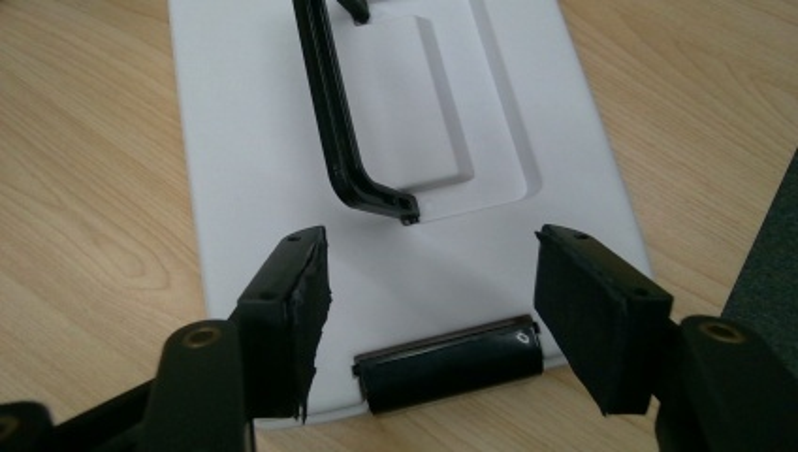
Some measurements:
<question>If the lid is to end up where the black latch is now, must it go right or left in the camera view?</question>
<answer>right</answer>
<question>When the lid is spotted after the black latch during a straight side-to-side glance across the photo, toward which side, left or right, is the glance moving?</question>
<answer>left</answer>
